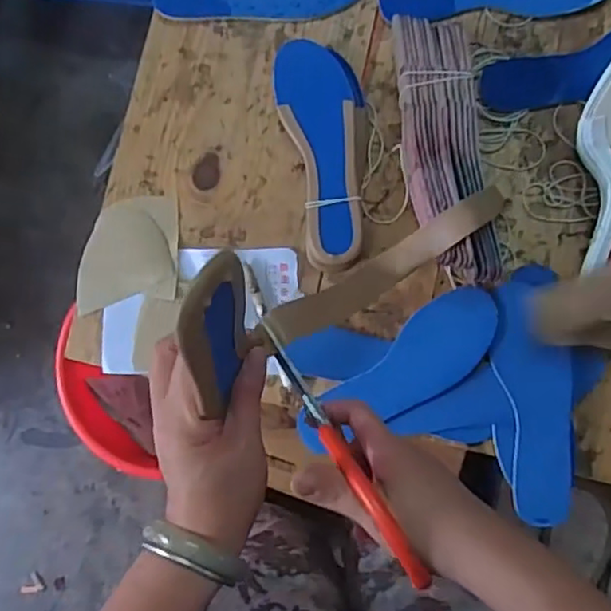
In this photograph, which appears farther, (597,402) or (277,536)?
(277,536)

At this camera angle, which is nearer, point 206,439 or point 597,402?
point 206,439

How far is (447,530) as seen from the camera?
0.359m

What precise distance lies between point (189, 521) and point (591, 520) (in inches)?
32.58

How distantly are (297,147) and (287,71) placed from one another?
82 millimetres

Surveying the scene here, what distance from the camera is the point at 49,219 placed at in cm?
147.3

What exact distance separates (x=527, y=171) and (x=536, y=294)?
12.8 cm

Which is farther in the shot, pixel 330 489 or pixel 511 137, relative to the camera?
pixel 511 137

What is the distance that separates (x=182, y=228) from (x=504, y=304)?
338 mm

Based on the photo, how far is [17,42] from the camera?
1.415m

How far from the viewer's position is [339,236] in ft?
2.051

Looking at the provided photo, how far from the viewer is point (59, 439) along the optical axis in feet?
4.720

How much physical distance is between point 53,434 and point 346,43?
1.133 metres

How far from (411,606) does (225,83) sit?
1.894ft

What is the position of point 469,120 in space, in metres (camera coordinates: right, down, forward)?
(0.152, -0.172, 0.572)

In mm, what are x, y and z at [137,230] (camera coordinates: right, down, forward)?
(-177, -81, 669)

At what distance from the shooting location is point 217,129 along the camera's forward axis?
2.189ft

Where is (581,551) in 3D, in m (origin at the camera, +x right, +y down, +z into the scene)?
(0.421, 0.372, 0.980)

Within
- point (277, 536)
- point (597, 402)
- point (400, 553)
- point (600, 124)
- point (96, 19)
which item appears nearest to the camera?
point (400, 553)

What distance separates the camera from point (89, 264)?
669 mm

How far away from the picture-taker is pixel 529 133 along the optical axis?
632 mm

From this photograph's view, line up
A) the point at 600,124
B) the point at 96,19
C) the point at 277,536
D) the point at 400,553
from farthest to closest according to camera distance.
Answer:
the point at 96,19 → the point at 277,536 → the point at 600,124 → the point at 400,553

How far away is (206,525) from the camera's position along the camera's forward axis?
380 millimetres
